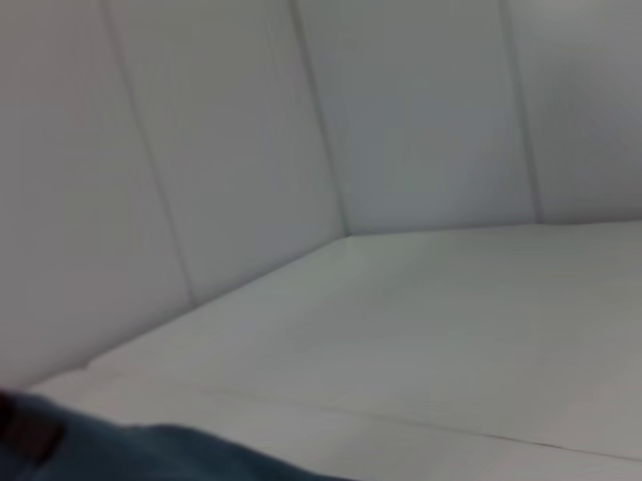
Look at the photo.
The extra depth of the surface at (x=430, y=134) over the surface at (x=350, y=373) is 48.1 cm.
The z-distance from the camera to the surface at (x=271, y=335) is 73.9 cm.
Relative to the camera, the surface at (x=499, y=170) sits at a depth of 99.4 cm.
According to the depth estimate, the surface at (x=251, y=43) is 107.4 cm from the camera.
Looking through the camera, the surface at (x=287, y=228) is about 111.0 cm away.
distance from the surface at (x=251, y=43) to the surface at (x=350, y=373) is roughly 70.6 cm
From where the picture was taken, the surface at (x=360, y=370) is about 57.6 cm away.
